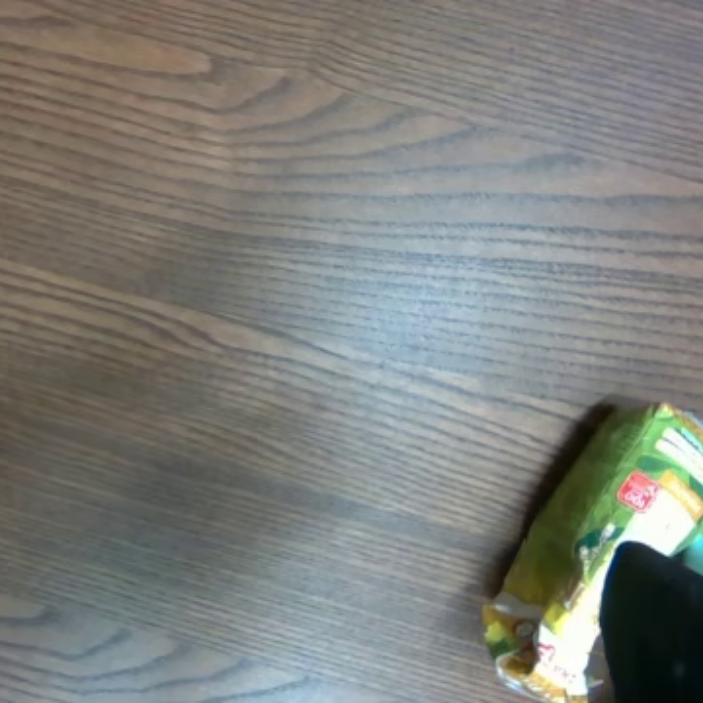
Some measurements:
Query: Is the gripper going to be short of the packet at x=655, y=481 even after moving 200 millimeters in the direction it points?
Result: no
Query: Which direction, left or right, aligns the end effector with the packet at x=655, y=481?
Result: right
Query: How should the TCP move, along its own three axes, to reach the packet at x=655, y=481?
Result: right 166 millimeters / down 92 millimeters / forward 144 millimeters
